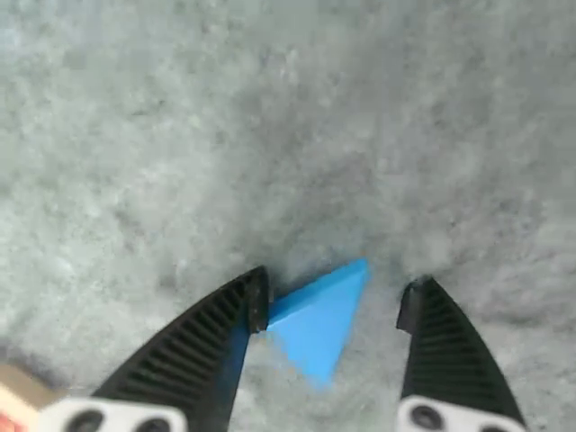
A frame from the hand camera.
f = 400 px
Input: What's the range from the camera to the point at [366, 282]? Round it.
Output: 12 cm
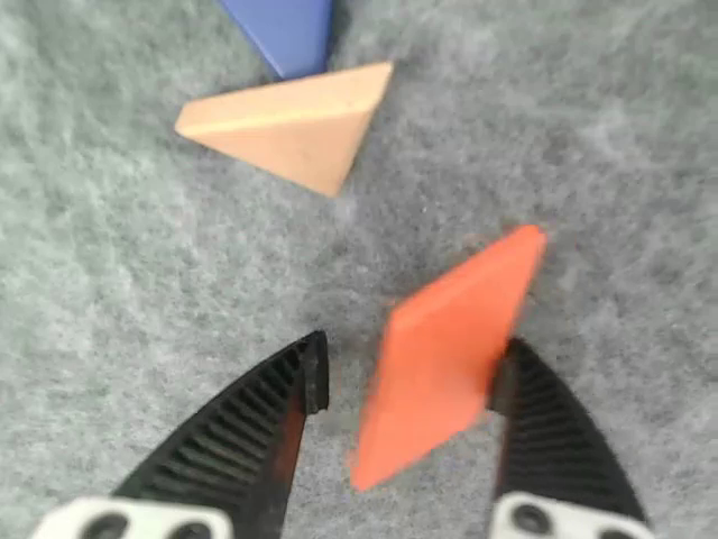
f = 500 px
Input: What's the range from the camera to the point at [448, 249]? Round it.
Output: 11 cm
